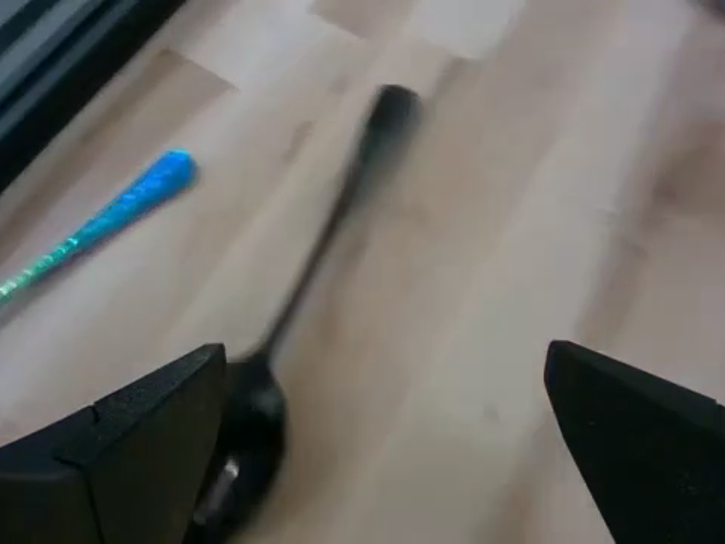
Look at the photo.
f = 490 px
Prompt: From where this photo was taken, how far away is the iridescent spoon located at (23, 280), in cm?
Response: 18.3 centimetres.

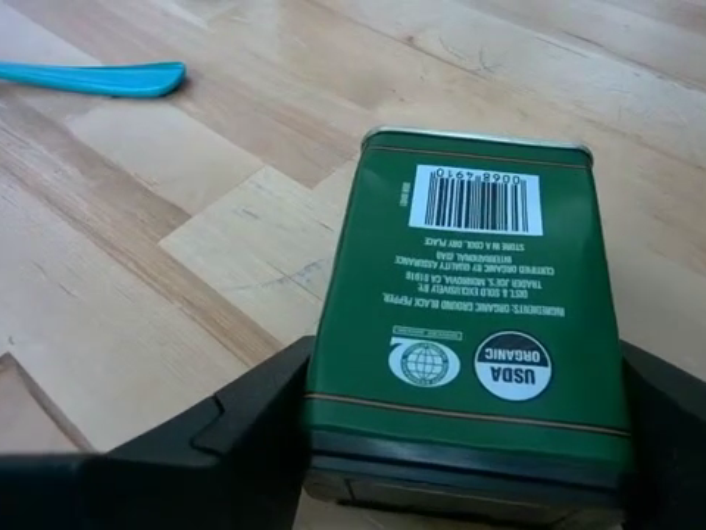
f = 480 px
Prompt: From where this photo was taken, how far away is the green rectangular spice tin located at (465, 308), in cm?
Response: 8.6 centimetres.

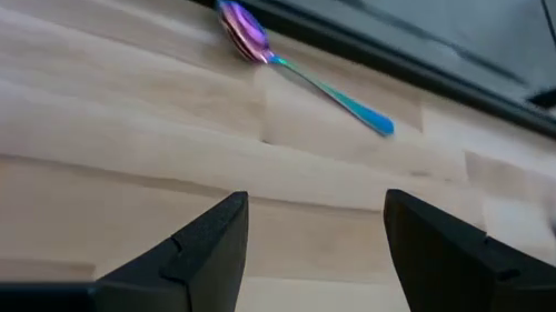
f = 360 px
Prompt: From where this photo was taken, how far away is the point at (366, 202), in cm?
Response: 27.8 centimetres.

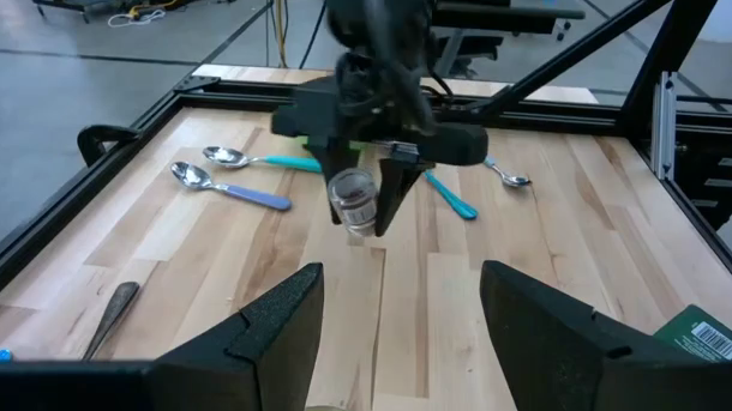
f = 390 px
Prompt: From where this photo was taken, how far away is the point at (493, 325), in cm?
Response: 9.6 centimetres.

